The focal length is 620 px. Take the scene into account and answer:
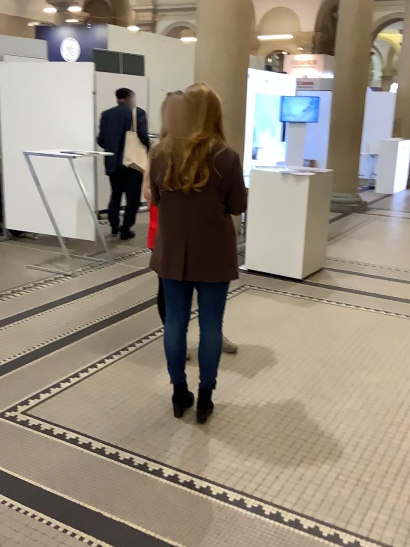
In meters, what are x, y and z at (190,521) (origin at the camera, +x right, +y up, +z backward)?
(-0.06, -0.96, -2.43)

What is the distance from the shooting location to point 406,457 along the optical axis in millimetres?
2911

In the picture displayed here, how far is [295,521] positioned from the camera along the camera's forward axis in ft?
8.04

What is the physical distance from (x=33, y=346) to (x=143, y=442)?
140 cm

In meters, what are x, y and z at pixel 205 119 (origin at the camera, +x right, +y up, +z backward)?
(0.00, 0.71, -2.84)

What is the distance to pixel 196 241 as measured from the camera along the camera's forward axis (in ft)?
9.54

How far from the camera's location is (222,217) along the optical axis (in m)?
2.91

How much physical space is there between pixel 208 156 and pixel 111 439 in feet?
4.59

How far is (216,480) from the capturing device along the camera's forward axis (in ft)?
8.80

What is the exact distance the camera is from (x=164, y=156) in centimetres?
289

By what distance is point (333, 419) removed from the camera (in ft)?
10.6

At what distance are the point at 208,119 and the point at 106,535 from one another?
5.91 feet

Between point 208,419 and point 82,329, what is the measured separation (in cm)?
150

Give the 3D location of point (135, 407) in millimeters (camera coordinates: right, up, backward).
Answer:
(-364, -698, -3267)

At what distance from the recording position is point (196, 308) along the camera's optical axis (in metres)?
3.08

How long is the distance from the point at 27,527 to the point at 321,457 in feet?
4.34

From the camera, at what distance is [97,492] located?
2.58m
